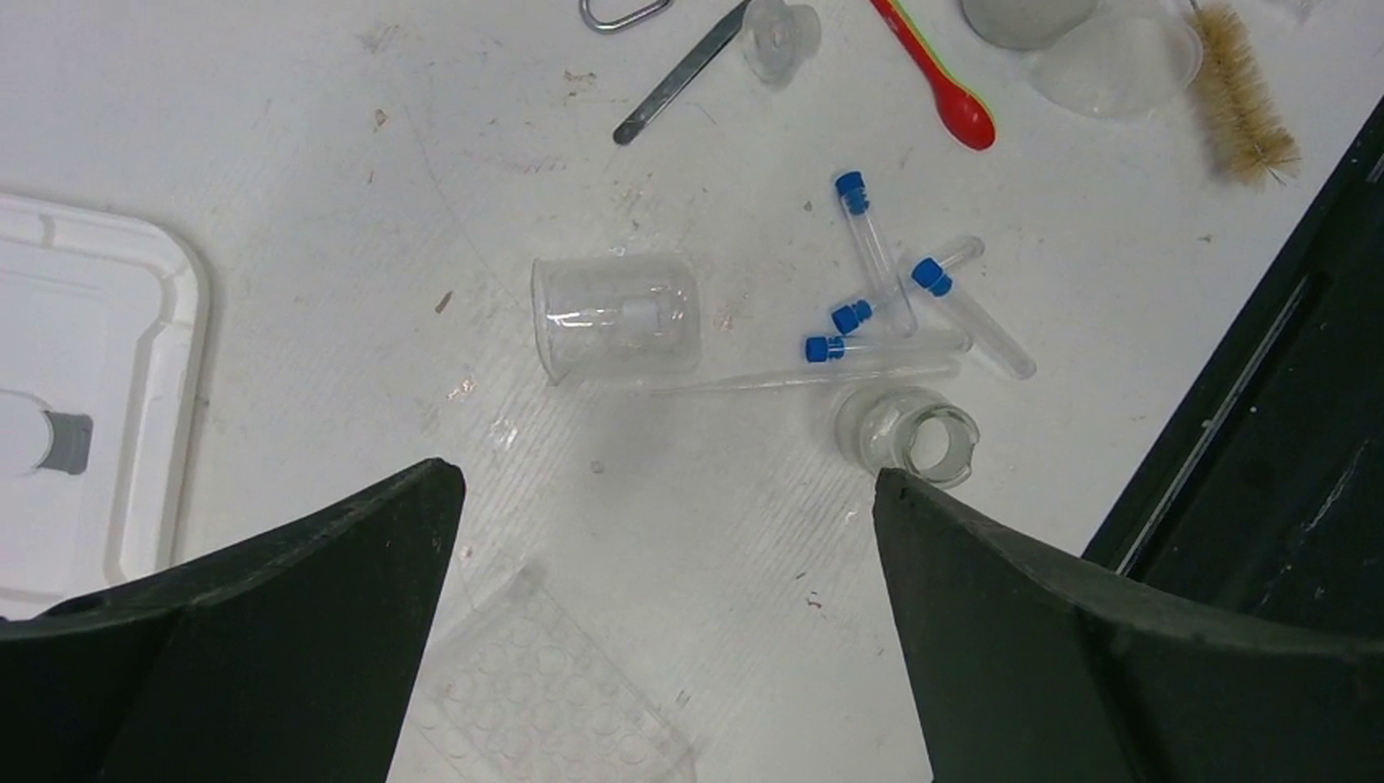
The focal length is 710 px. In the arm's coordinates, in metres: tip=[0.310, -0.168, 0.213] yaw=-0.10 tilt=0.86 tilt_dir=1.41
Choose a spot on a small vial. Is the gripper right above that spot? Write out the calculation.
Small vial: at (906, 431)
Spot straight below the gripper: (654, 422)
Offset right in the picture ≈ 0.099 m
Offset up in the picture ≈ 0.001 m
Picture right, in the arm's axes = (cos(yaw), sin(yaw)) = (cos(-0.10), sin(-0.10)) = (0.995, -0.100)
Picture up, in the arm's axes = (-sin(yaw), cos(yaw)) = (0.100, 0.995)
Move = offset right × picture right + offset up × picture up = 0.099 × (0.995, -0.100) + 0.001 × (0.100, 0.995) = (0.099, -0.009) m
New position = tip + move = (0.310, -0.168) + (0.099, -0.009) = (0.409, -0.177) m
Distance to move = √(0.099² + (-0.009)²) = 0.099 m
Lined up (within 0.02 m)? 0.099 ≥ 0.02, so no
